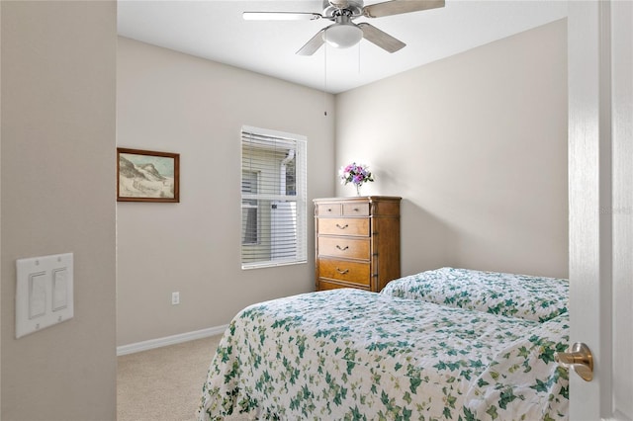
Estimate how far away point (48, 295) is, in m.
0.698
